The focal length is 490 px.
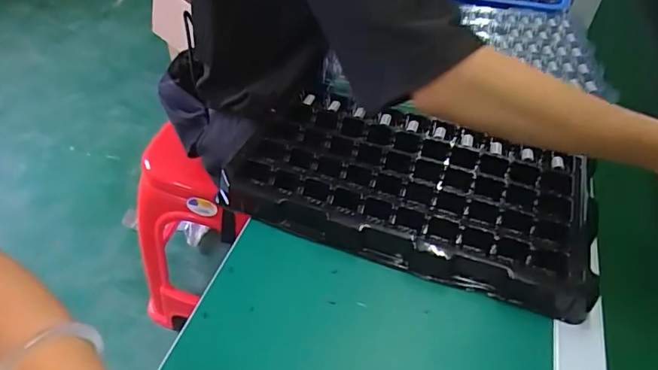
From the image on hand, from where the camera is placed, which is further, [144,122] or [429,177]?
[144,122]

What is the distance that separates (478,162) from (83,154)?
1358 millimetres

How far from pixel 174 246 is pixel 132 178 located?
0.319 meters

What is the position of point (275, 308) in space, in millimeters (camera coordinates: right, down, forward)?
(-47, 108, 427)

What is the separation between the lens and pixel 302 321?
42.1 centimetres

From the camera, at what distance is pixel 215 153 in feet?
2.346

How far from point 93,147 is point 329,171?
125.7cm

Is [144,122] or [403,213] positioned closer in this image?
[403,213]

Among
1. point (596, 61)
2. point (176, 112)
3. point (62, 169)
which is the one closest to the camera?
point (596, 61)

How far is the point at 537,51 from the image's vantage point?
68.3 cm

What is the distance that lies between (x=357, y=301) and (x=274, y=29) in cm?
35.3

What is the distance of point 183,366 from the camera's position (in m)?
0.382

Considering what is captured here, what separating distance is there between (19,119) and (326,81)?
137.6 cm

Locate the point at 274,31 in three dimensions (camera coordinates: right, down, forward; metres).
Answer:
(-0.068, -0.191, 0.610)

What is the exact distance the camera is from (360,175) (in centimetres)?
51.3

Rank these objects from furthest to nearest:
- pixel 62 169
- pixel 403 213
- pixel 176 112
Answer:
pixel 62 169, pixel 176 112, pixel 403 213

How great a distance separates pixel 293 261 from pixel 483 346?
0.182m

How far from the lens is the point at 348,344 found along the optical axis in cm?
40.6

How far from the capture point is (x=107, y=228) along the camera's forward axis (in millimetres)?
1421

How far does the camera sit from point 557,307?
0.418m

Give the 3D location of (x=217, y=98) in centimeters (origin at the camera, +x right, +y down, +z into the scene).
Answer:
(-16.1, -12.4, 70.4)

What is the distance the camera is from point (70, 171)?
4.943ft
